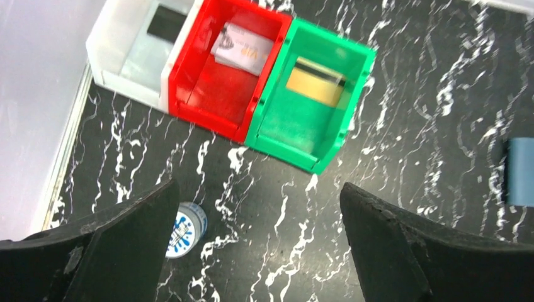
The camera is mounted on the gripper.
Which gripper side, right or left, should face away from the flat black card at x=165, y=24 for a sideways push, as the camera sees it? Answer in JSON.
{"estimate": "right"}

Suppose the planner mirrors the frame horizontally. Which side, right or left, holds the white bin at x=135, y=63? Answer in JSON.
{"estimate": "right"}

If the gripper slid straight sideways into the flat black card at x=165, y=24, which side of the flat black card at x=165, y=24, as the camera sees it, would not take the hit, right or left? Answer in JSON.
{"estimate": "left"}

